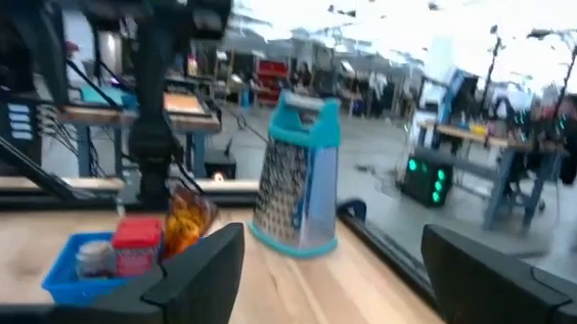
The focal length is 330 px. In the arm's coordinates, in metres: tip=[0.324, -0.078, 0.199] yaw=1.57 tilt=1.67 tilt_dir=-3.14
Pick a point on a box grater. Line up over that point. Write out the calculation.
Box grater: at (302, 175)
Where the gripper would land: below the picture
Offset right in the picture ≈ -0.006 m
Offset up in the picture ≈ 0.400 m
Picture right, in the arm's axes = (cos(yaw), sin(yaw)) = (cos(1.57), sin(1.57)) = (0.001, 1.000)
Picture up, in the arm's axes = (-sin(yaw), cos(yaw)) = (-1.000, 0.001)
Move = offset right * picture right + offset up * picture up = -0.006 * (0.001, 1.000) + 0.400 * (-1.000, 0.001) = (-0.400, -0.006) m
Target = tip + move = (0.324, -0.078) + (-0.400, -0.006) = (-0.076, -0.084) m
Length of the move = sqrt((-0.400)^2 + (-0.006)^2) = 0.400 m
Lined up already (within 0.02 m)? 0.400 >= 0.02, so no
